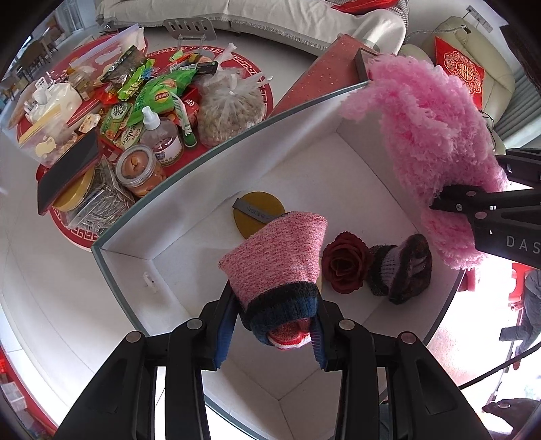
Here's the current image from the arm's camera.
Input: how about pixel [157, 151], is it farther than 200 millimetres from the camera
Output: yep
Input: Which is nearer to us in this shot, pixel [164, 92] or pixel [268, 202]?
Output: pixel [268, 202]
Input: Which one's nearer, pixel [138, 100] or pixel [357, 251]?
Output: pixel [357, 251]
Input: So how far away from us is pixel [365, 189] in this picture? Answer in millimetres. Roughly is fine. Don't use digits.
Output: two hundred forty millimetres
